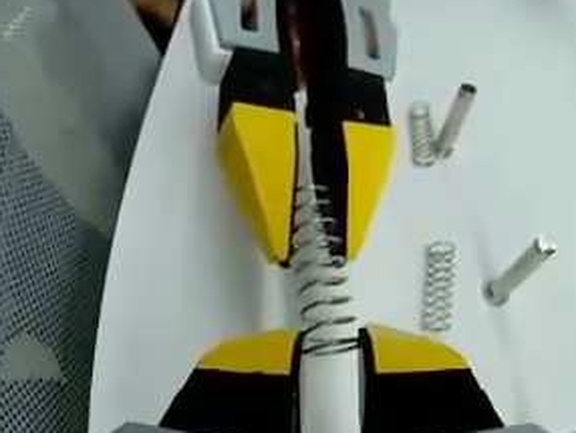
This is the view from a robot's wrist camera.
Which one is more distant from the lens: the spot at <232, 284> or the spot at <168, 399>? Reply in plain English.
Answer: The spot at <232, 284> is the more distant one.
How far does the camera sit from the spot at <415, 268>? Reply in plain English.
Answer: It's 23.3 cm away.
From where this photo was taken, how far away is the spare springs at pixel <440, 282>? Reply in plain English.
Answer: Roughly 22.6 cm.
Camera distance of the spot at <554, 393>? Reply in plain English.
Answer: Roughly 18.9 cm.
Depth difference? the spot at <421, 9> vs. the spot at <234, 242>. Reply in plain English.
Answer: I'd say 16.8 cm.
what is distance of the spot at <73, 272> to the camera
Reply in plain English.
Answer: That's 22.7 cm.
